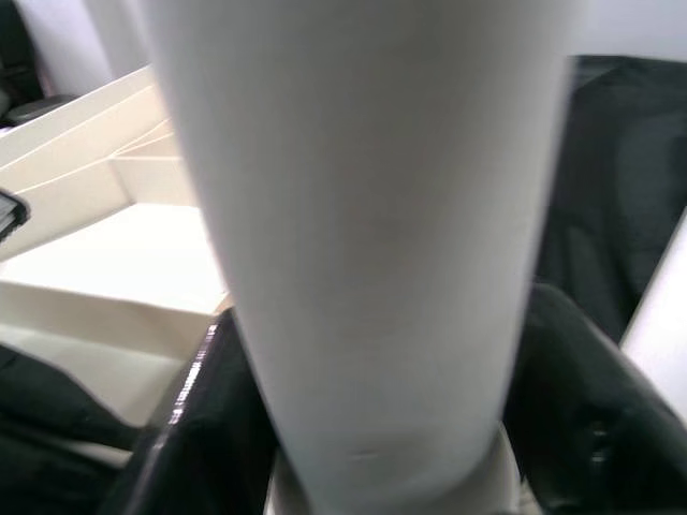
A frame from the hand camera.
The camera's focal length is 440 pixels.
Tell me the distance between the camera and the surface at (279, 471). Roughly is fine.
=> 6 centimeters
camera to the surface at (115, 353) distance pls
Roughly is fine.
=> 21 centimeters
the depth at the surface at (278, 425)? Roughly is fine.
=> 6 centimeters
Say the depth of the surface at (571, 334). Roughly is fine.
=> 6 centimeters
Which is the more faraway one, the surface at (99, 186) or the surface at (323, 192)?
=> the surface at (99, 186)
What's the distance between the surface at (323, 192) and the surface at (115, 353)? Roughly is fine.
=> 20 centimeters
